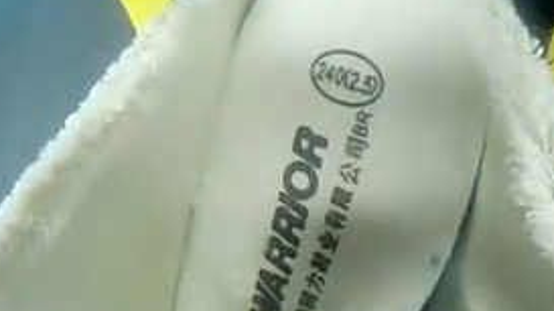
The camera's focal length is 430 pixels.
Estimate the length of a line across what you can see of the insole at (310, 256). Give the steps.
Real span ≈ 6.1 cm
Edge pixels: (191, 224), (430, 290)
Span in the image = √((430 - 191)² + (290 - 224)²) = 248 px
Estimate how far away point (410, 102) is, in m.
0.089
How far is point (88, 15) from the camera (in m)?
0.163
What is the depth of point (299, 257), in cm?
10.2
